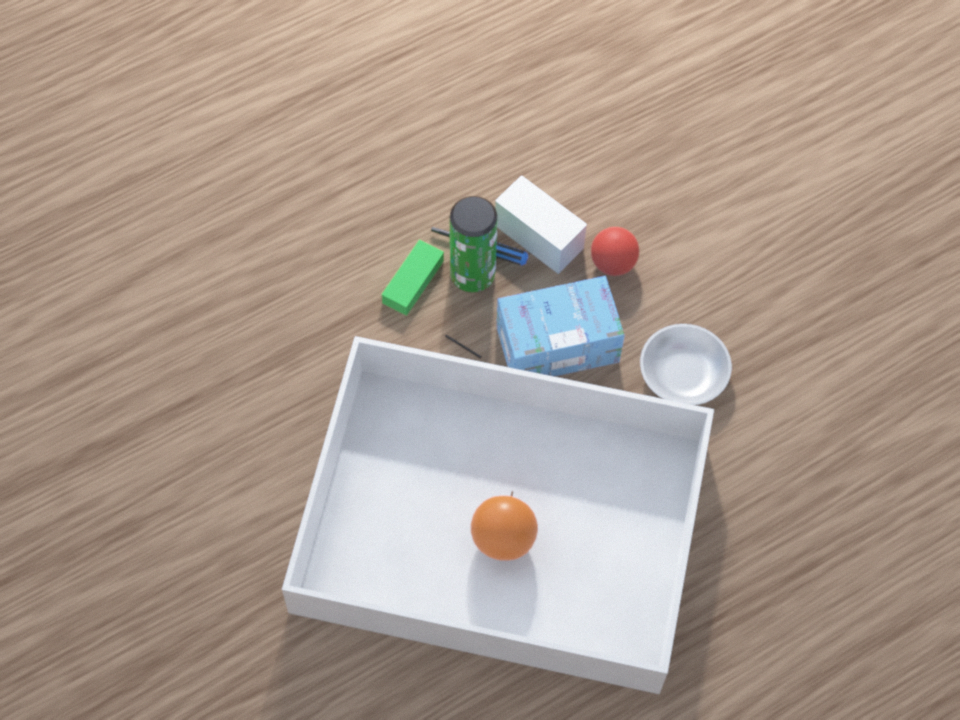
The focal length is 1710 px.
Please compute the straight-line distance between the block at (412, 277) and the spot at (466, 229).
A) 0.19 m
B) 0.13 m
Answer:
B
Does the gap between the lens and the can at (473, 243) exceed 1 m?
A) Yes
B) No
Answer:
A
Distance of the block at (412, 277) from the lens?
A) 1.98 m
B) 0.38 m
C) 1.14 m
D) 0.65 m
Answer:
A
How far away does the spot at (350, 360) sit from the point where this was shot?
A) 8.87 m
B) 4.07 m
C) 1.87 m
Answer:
C
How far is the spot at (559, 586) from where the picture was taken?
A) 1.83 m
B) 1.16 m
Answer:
A
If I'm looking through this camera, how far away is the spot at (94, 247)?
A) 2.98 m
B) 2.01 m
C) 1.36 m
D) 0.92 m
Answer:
B
